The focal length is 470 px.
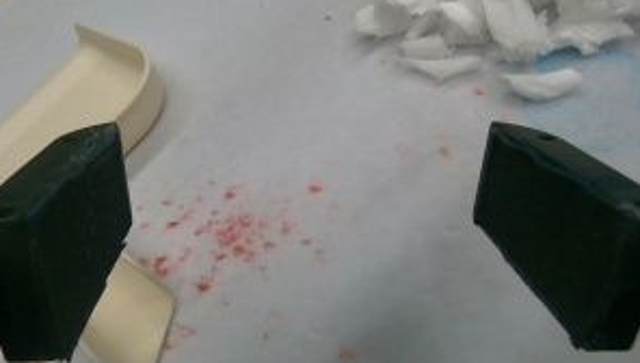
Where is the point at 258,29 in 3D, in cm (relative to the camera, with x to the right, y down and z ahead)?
(-3.1, -7.6, 23.2)

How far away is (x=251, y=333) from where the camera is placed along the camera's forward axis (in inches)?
5.55

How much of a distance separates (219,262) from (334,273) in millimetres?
40

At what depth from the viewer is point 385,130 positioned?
0.175 m

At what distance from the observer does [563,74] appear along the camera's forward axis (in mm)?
165

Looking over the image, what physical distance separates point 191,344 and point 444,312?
0.076 m

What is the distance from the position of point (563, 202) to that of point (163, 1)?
25.9cm

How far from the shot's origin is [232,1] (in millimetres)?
253

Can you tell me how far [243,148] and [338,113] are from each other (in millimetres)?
40

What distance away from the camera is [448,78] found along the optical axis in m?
0.183

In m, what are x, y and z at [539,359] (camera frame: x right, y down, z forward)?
(0.054, 0.045, 0.122)

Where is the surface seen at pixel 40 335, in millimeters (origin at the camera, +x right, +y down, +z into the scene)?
(-44, 24, 70)

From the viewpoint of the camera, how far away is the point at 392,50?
0.199 meters

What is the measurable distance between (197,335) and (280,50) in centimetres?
13.3

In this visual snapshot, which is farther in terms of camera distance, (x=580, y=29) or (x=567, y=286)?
(x=580, y=29)

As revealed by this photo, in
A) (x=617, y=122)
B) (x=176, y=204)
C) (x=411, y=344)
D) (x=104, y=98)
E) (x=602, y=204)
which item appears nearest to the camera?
(x=602, y=204)

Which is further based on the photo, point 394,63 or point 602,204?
point 394,63

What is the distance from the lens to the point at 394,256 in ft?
0.478

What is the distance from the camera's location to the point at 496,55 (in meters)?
0.184

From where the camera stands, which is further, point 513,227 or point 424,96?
point 424,96

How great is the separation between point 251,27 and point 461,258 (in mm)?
156

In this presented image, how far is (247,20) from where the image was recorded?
23.9 centimetres

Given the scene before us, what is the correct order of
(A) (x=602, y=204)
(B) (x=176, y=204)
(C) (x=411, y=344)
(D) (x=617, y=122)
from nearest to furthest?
1. (A) (x=602, y=204)
2. (C) (x=411, y=344)
3. (D) (x=617, y=122)
4. (B) (x=176, y=204)
